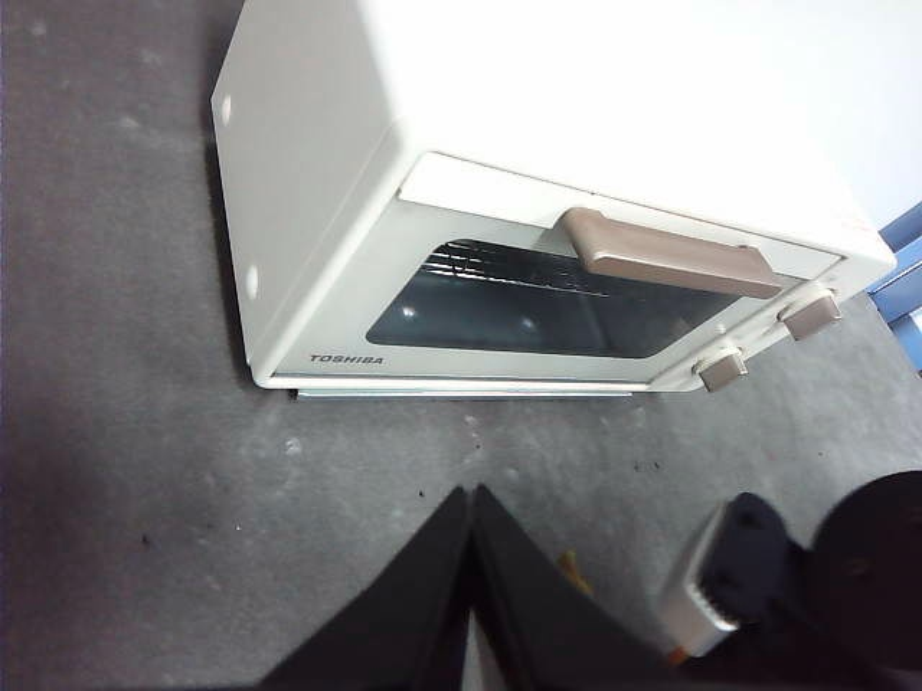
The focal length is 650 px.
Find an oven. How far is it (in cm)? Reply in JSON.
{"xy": [333, 245], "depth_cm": 25.6}
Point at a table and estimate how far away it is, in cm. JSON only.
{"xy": [131, 434], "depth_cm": 31.5}
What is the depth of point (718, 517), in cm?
27.7
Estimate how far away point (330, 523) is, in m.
0.345
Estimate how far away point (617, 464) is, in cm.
48.8
